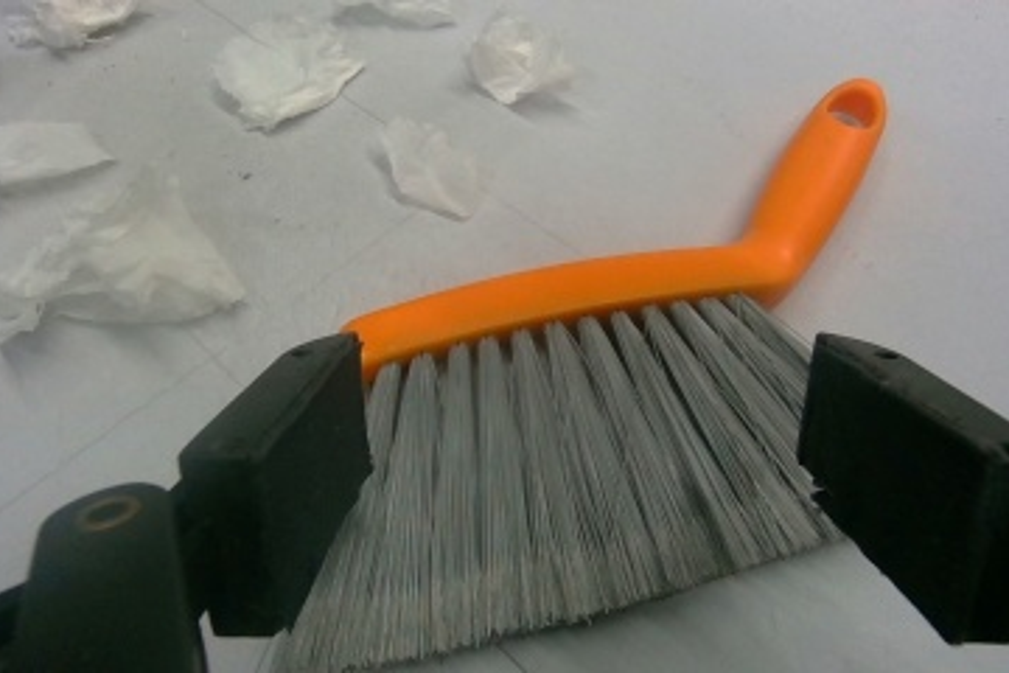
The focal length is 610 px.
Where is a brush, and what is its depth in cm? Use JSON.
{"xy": [589, 483], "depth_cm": 12.6}
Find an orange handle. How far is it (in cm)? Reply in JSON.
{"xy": [755, 267], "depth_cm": 15.7}
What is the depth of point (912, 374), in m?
0.081
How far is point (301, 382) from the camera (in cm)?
8.0
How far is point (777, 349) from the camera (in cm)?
14.0
